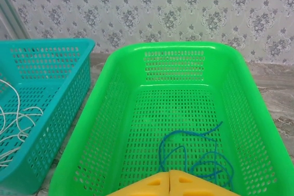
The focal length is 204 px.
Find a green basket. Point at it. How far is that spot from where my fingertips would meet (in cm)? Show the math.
Where the fingertips would meet: pixel (169, 181), depth: about 9.3 cm
Green basket: pixel (176, 46), depth: about 43.5 cm
Forward = object depth - fingertip depth = 43.5 - 9.3 = 34.2 cm
Right of the fingertips: about 2.0 cm
Down from the fingertips: about -16.0 cm
Total distance = sqrt(forward^2 + right^2 + down^2) = sqrt(34.2^2 + 2.0^2 + (-16.0)^2) = 37.8 cm
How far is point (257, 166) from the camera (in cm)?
26.2
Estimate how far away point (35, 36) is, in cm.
65.9
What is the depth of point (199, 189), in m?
0.072
